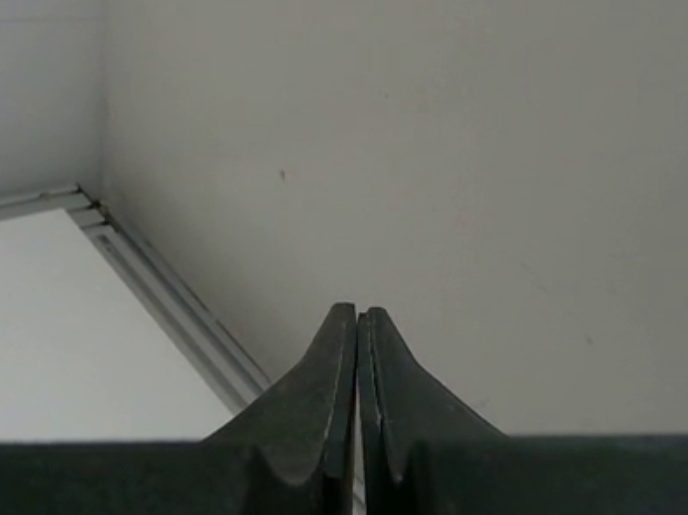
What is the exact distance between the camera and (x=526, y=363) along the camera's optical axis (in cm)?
39.5

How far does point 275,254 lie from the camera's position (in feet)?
1.783

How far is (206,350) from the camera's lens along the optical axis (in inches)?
22.52

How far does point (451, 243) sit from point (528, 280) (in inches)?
2.15

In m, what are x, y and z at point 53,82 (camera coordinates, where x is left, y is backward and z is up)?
(0.275, -0.650, 0.165)

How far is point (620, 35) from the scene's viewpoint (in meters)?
0.309

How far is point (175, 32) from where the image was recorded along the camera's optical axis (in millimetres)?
571

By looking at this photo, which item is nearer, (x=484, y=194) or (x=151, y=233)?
(x=484, y=194)

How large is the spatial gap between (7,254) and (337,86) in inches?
13.01

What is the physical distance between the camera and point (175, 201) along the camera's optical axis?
63.6 centimetres

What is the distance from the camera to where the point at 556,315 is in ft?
1.226

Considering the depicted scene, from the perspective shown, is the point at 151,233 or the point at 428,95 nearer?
the point at 428,95

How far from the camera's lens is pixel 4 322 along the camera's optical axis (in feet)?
1.736

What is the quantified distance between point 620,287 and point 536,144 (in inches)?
3.34

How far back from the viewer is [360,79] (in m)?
0.434

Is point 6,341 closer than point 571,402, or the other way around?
point 571,402

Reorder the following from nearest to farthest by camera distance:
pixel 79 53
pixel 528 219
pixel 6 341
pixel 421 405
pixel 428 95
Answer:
pixel 421 405
pixel 528 219
pixel 428 95
pixel 6 341
pixel 79 53

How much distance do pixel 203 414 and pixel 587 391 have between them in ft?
0.897

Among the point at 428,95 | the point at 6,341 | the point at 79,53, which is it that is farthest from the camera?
the point at 79,53

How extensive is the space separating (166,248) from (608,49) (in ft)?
1.542

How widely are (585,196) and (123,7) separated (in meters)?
0.469

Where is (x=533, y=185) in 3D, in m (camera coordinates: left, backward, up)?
(-0.102, -0.364, 0.038)

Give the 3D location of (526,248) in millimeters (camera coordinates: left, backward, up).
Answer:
(-101, -377, 5)
